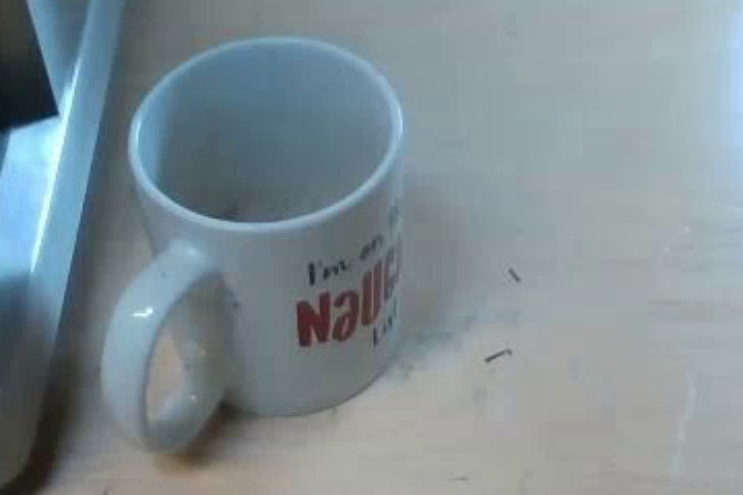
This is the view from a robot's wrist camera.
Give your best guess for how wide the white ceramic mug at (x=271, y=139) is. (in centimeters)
7.9 cm.
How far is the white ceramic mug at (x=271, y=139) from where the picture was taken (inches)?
16.8 in.
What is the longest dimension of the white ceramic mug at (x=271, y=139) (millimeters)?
122 mm.
